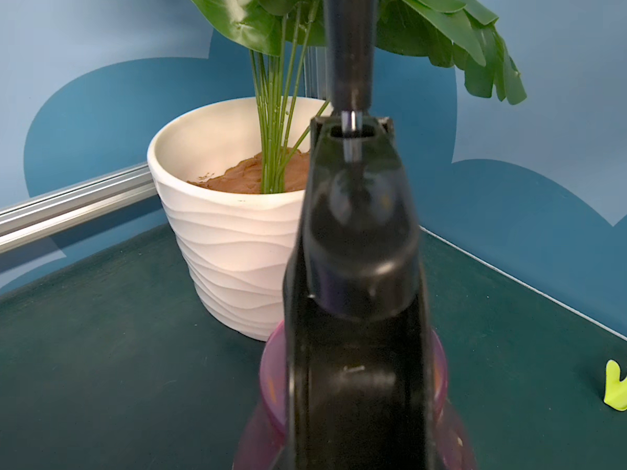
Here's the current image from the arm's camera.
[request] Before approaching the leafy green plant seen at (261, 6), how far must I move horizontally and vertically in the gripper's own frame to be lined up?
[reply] left: 6.4 cm, then up: 11.8 cm
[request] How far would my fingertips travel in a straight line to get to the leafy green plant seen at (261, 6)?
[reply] 24.7 cm
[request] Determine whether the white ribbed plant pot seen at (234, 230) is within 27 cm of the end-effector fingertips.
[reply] yes
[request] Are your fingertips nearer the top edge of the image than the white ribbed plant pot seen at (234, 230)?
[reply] no
